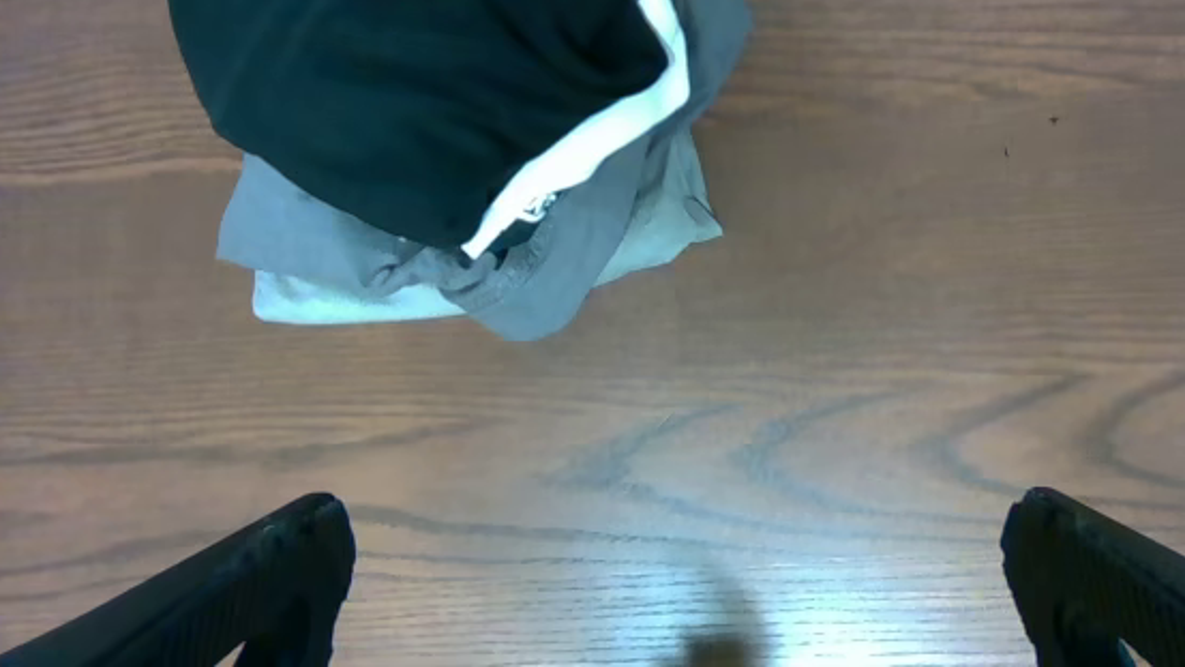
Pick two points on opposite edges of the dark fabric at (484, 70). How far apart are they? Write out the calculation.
Real size ≈ 21.0 cm
Edge pixels: (189, 70), (661, 70)
Apparent size = 661 - 189 = 472 px
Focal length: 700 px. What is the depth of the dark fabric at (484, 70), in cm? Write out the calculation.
Depth = focal length × real size / apparent size = 700 × 21.0 / 472 = 31.1 cm
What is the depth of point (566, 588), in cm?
42.4
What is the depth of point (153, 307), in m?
0.467
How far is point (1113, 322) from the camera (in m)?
0.425
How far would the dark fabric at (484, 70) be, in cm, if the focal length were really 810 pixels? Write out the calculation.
Depth = focal length × real size / apparent size = 810 × 21.0 / 472 = 36.0 cm
